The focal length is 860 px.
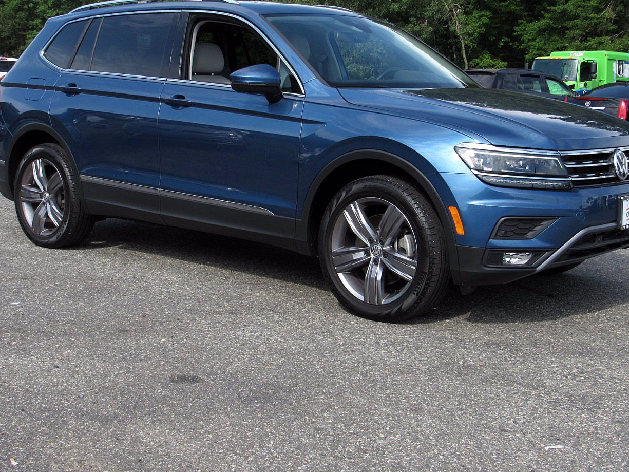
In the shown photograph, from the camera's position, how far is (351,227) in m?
4.82

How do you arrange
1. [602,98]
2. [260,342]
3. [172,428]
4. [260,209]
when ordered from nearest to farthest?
1. [172,428]
2. [260,342]
3. [260,209]
4. [602,98]

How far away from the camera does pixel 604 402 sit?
3.69 m

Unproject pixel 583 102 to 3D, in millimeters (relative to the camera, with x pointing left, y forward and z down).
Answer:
(-5631, 17961, -2796)

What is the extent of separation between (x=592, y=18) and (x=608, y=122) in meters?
38.3

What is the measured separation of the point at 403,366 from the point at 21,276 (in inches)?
115

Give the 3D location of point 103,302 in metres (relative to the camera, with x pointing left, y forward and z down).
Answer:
(1.27, 5.14, 0.40)

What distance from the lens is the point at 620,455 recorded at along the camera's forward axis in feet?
10.4

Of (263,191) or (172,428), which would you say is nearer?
(172,428)

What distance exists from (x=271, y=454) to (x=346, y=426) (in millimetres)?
379

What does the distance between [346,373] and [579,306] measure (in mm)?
1920

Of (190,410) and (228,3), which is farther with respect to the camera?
(228,3)

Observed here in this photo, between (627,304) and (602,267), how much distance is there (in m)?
1.05

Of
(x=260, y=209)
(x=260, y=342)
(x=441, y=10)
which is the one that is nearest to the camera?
(x=260, y=342)

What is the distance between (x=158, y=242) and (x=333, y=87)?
2.58 m

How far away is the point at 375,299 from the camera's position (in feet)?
15.7

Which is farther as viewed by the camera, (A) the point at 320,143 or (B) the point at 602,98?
(B) the point at 602,98

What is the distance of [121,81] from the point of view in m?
5.93

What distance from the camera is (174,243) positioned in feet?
22.7

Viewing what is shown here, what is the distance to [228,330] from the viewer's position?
461cm

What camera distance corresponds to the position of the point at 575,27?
135 feet

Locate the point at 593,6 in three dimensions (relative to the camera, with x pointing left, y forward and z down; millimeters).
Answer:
(-13249, 40636, -10909)

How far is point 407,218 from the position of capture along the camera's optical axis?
4.60m
